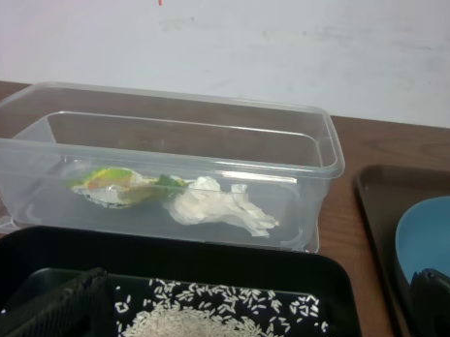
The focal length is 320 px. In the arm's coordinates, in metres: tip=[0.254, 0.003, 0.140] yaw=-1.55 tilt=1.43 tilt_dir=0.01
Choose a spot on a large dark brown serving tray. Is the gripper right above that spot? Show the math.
Large dark brown serving tray: pixel (394, 187)
Going straight down, the gripper lands: below the picture
Gap right in the picture ≈ 0.185 m
Gap up in the picture ≈ 0.266 m
Picture right, in the arm's axes = (cos(yaw), sin(yaw)) = (cos(-1.55), sin(-1.55)) = (0.021, -1.000)
Picture up, in the arm's axes = (-sin(yaw), cos(yaw)) = (1.000, 0.021)
Move = gap right * picture right + gap up * picture up = 0.185 * (0.021, -1.000) + 0.266 * (1.000, 0.021) = (0.270, -0.179) m
Goal = tip + move = (0.254, 0.003) + (0.270, -0.179) = (0.524, -0.176) m
Distance to move = sqrt(0.270^2 + (-0.179)^2) = 0.324 m
Lined up (within 0.02 m)? 0.324 >= 0.02, so no
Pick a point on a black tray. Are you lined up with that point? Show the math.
Black tray: pixel (41, 256)
Going straight down, the gripper lands: below the picture
Gap right in the picture ≈ -0.167 m
Gap up in the picture ≈ 0.111 m
Picture right, in the arm's axes = (cos(yaw), sin(yaw)) = (cos(-1.55), sin(-1.55)) = (0.021, -1.000)
Picture up, in the arm's axes = (-sin(yaw), cos(yaw)) = (1.000, 0.021)
Move = gap right * picture right + gap up * picture up = -0.167 * (0.021, -1.000) + 0.111 * (1.000, 0.021) = (0.107, 0.169) m
Goal = tip + move = (0.254, 0.003) + (0.107, 0.169) = (0.361, 0.172) m
Distance to move = sqrt(0.107^2 + 0.169^2) = 0.200 m
Lined up (within 0.02 m)? 0.200 >= 0.02, so no
